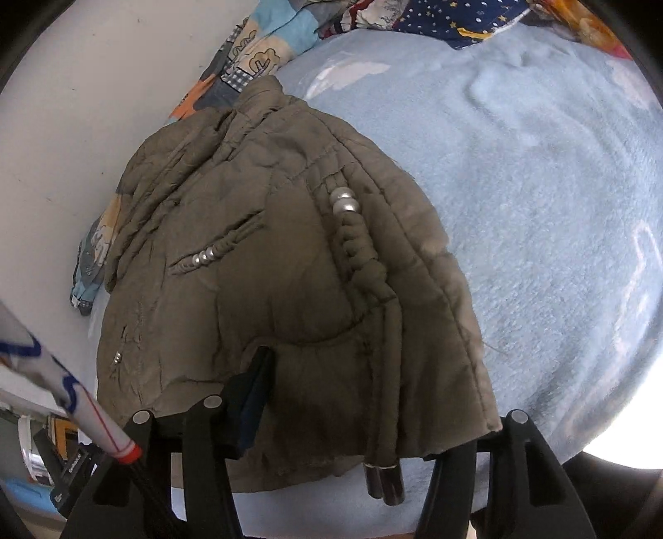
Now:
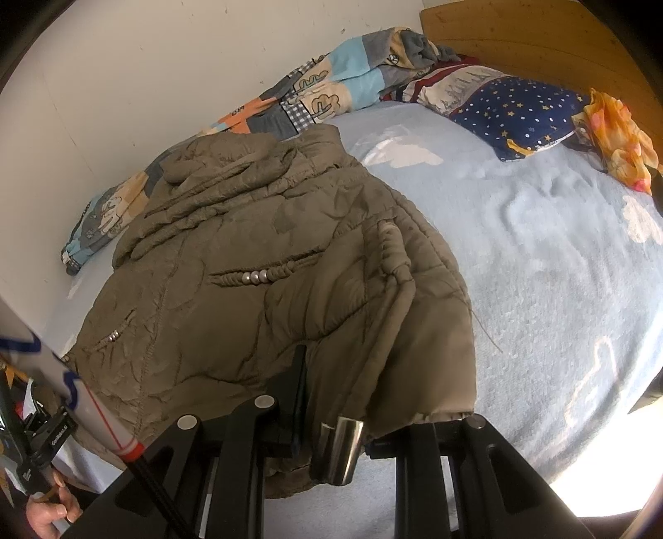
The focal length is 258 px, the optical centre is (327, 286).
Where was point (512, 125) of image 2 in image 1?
[459, 14]
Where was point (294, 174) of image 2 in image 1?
[233, 135]
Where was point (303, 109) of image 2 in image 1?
[242, 73]
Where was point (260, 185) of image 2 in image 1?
[203, 159]
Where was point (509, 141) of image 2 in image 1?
[460, 30]
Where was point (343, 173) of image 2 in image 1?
[277, 115]
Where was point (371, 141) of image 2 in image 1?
[312, 75]
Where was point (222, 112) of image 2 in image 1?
[174, 108]
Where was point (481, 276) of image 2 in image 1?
[456, 167]
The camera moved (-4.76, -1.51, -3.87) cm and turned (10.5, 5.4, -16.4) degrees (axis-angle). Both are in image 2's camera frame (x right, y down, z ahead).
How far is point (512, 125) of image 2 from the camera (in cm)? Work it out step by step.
Match in image 1: (459, 14)
Lens distortion: too large to triangulate
Depth by eye: about 29.4 cm
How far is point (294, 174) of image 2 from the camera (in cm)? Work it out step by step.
Match in image 1: (233, 135)
Lens distortion: too large to triangulate
Depth by eye: about 32.9 cm
